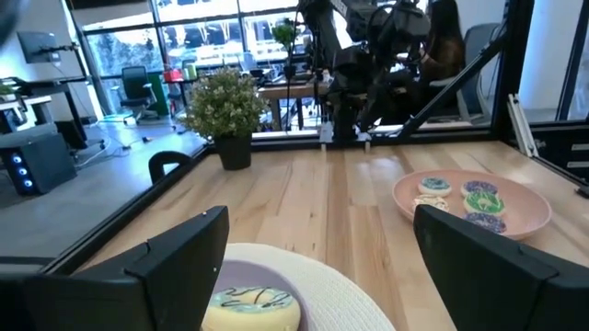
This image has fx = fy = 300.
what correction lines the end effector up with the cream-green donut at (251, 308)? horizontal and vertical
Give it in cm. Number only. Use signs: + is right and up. [-4.5, -12.4]
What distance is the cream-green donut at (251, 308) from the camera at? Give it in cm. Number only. 22.9
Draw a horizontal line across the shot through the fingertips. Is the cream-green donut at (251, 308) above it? no
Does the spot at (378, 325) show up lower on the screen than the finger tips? yes
